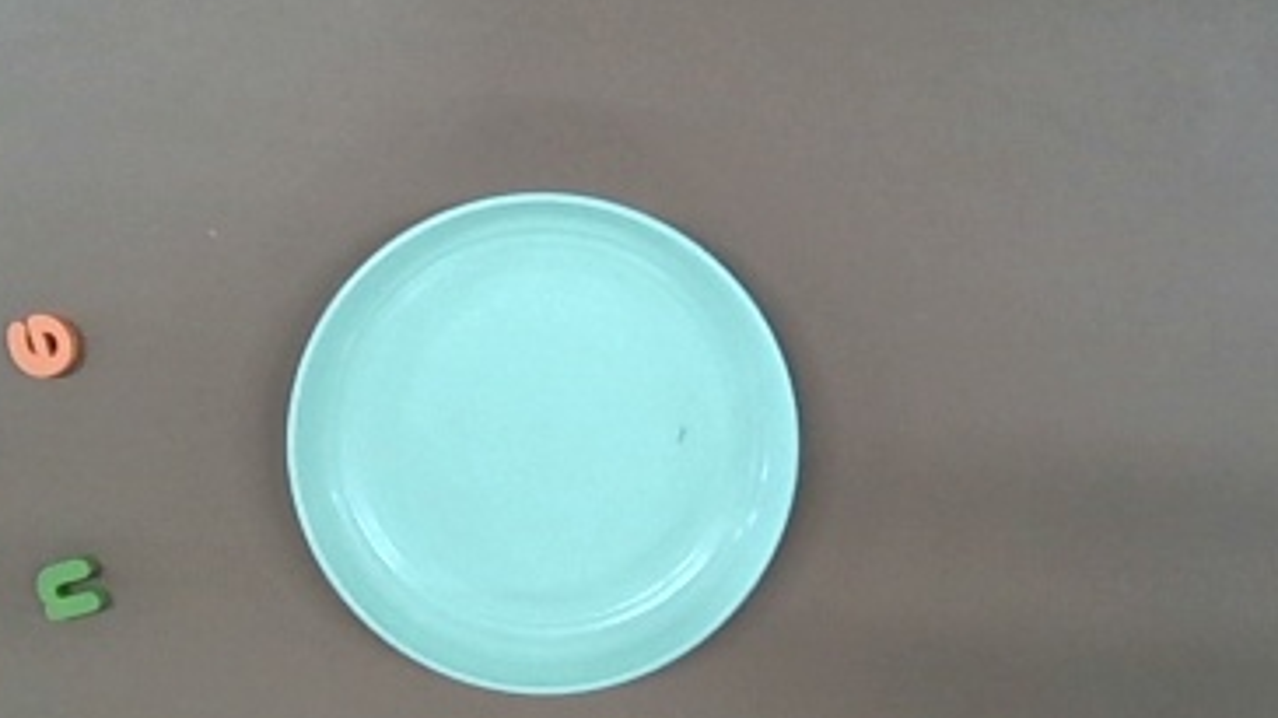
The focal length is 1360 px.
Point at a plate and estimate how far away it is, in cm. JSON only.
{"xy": [544, 404], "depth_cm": 54.7}
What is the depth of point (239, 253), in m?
0.545
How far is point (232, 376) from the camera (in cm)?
55.3
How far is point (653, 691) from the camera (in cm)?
57.0
